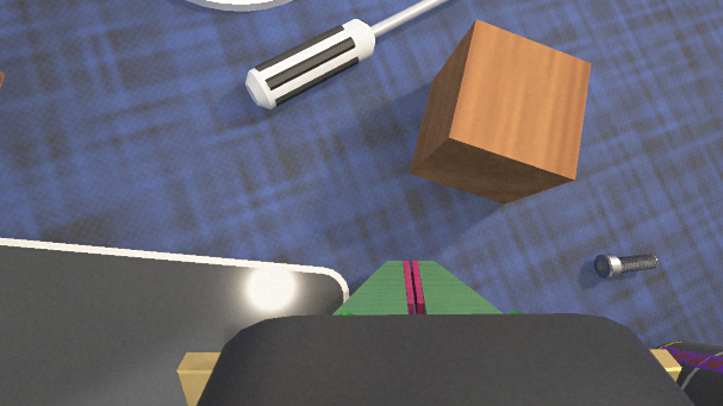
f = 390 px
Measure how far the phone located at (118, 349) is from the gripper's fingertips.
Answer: ~8.9 cm
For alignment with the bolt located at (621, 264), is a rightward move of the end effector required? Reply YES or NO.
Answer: YES
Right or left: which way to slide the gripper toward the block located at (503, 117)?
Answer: right
